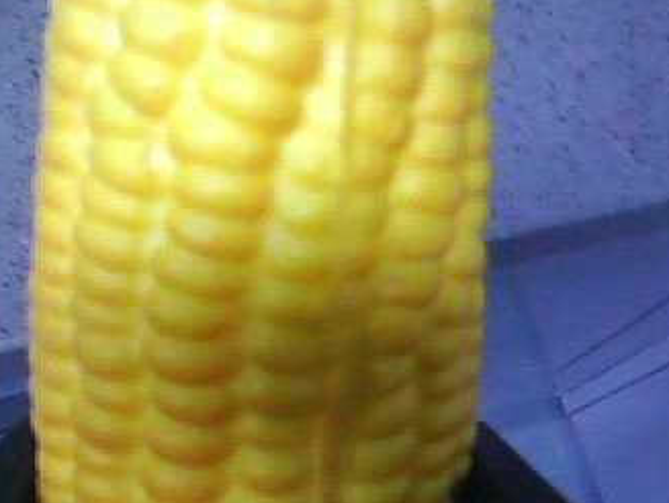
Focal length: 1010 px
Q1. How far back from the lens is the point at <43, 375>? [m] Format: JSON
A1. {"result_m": 0.093}

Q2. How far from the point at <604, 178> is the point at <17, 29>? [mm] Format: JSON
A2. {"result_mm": 206}

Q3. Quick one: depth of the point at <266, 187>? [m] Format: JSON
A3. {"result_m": 0.083}

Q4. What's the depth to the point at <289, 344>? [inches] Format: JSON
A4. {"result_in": 3.4}

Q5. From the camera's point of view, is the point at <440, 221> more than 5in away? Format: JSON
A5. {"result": false}

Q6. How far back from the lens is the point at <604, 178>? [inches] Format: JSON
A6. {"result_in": 13.7}

